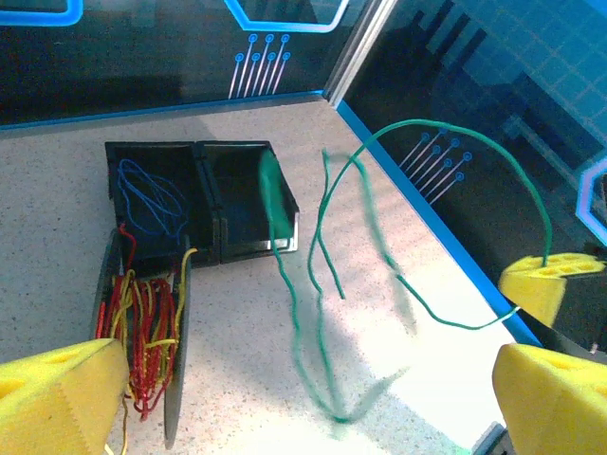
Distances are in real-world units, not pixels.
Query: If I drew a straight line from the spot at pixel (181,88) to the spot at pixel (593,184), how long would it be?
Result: Straight line: 0.707 meters.
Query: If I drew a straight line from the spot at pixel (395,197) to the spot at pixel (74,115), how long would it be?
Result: Straight line: 0.600 meters.
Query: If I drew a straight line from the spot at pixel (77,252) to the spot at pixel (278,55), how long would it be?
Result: Straight line: 0.518 meters.
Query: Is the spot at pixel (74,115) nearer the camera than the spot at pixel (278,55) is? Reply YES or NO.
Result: YES
